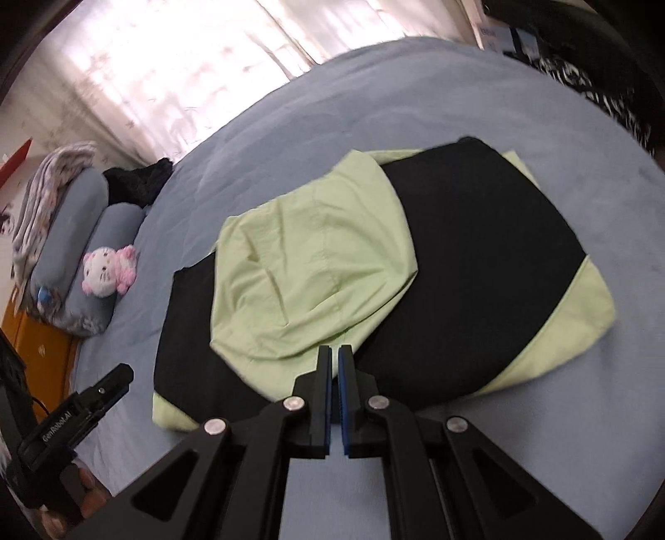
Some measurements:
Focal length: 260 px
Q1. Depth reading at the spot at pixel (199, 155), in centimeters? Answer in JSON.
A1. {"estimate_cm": 84.4}

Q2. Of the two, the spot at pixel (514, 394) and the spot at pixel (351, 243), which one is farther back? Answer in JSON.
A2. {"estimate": "spot at pixel (351, 243)"}

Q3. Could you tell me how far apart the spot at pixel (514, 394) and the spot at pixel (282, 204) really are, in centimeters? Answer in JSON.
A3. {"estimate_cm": 33.7}

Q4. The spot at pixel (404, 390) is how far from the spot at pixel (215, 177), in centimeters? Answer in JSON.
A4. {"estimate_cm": 67.9}

